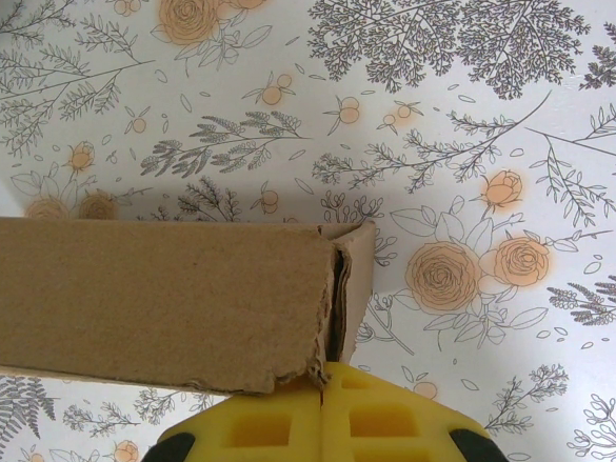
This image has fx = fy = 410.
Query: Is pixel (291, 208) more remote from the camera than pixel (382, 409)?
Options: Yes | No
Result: Yes
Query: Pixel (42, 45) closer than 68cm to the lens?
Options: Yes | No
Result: Yes
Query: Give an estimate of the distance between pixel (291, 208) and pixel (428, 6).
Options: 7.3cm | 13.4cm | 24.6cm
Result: 13.4cm
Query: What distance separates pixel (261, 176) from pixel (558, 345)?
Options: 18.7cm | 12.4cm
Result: 18.7cm
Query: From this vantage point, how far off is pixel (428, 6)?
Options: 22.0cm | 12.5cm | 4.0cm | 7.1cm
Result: 22.0cm
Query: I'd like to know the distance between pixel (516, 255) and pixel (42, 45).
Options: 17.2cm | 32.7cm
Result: 32.7cm
